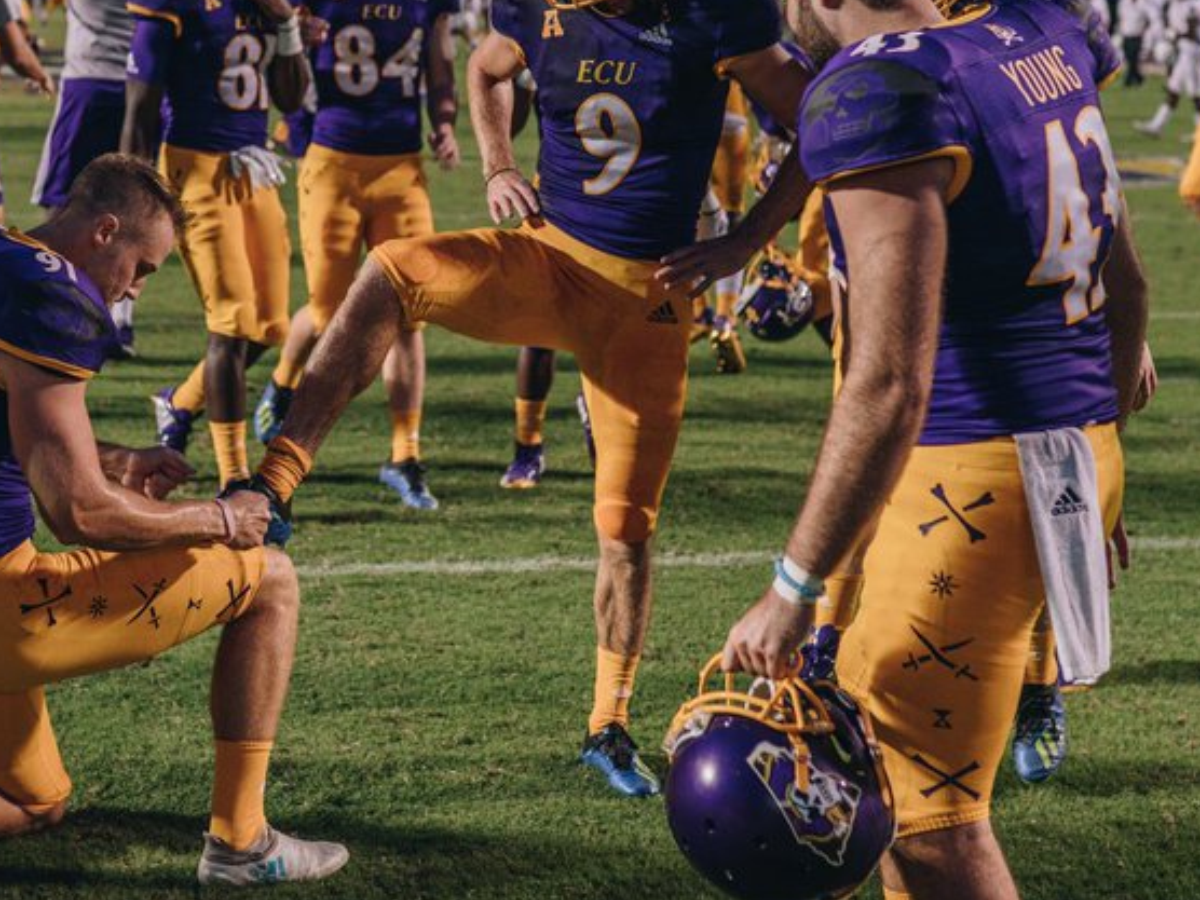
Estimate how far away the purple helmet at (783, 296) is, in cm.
757.4
